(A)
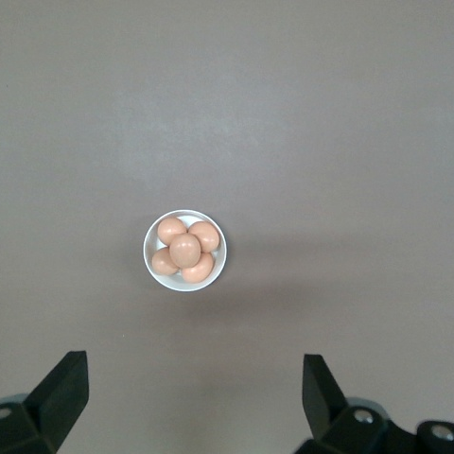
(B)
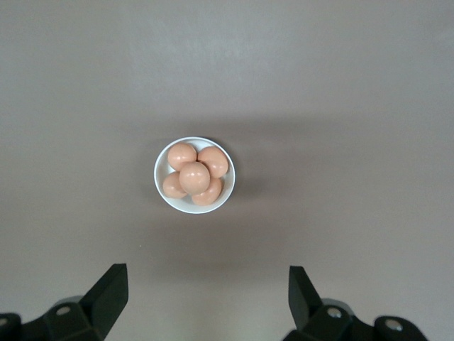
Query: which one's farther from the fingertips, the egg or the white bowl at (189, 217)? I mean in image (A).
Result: the white bowl
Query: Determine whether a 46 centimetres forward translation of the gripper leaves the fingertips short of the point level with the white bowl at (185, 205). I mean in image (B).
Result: no
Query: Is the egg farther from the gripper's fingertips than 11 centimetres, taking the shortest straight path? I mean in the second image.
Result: yes
